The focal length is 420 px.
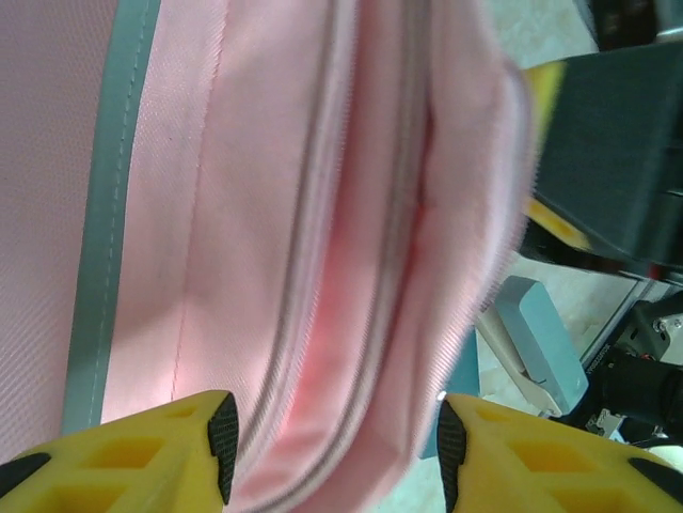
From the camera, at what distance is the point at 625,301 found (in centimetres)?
47.5

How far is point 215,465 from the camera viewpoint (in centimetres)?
8.0

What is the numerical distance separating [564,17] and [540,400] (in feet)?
1.30

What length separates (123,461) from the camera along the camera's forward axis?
72 millimetres

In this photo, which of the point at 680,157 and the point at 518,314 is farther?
the point at 518,314

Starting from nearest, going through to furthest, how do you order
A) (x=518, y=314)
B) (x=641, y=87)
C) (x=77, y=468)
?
1. (x=77, y=468)
2. (x=641, y=87)
3. (x=518, y=314)

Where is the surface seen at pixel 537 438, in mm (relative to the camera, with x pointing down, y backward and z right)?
(30, -71, 35)

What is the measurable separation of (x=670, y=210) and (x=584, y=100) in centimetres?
4.0

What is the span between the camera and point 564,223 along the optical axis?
0.12m

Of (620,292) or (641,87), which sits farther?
(620,292)

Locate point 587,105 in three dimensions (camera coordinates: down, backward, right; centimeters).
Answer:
(-4.2, -11.4, 6.9)

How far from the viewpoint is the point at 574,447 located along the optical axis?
0.223ft

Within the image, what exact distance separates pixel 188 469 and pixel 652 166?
0.435ft

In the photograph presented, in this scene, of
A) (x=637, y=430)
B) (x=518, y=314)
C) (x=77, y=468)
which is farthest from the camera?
(x=637, y=430)

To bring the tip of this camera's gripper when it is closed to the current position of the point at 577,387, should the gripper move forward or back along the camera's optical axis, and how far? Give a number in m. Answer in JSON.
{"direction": "forward", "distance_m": 0.278}

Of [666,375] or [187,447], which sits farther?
[666,375]

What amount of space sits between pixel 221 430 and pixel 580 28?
0.55m

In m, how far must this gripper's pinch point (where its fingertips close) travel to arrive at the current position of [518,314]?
0.28

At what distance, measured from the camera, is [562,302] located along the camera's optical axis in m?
0.43

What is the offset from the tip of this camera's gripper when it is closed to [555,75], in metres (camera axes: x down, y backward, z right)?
(-0.085, -0.021, 0.060)

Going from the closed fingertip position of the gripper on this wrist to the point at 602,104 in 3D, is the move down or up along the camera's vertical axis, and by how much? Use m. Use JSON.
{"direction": "up", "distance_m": 0.077}

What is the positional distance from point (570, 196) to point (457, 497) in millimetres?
84

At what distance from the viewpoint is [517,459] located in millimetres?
64

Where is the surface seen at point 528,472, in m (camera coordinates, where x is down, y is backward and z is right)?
(0.031, -0.060, 0.028)

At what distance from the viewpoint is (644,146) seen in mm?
112

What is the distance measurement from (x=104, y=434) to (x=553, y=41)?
20.50 inches

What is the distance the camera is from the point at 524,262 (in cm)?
41.4
